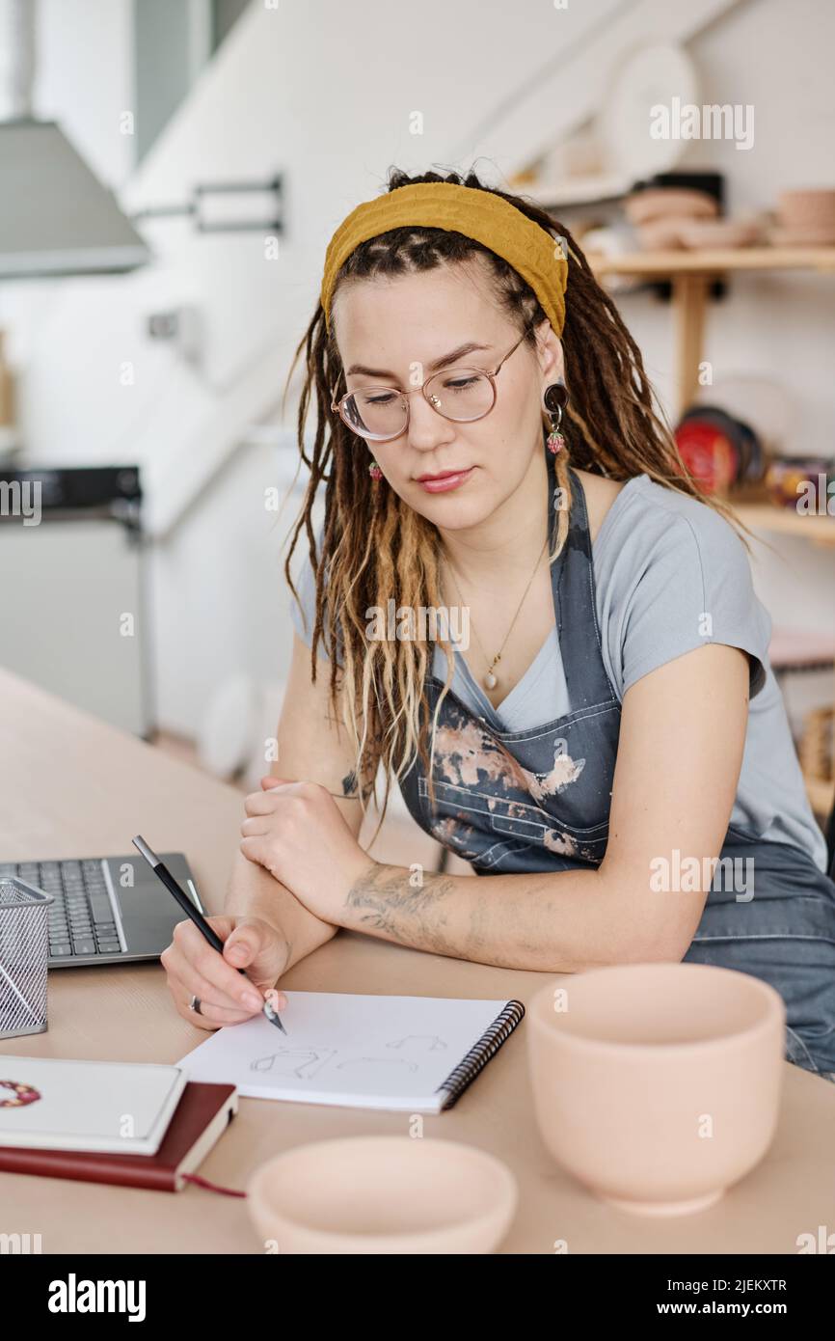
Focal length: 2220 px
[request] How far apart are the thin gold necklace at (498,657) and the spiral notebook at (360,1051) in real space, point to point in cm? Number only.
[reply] 39
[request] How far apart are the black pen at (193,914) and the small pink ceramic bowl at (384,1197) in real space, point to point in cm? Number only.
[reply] 33
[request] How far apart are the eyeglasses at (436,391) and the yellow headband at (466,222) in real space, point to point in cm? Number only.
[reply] 12
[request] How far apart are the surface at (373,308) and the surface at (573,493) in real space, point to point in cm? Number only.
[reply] 21
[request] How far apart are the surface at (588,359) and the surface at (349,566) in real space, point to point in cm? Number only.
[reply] 23
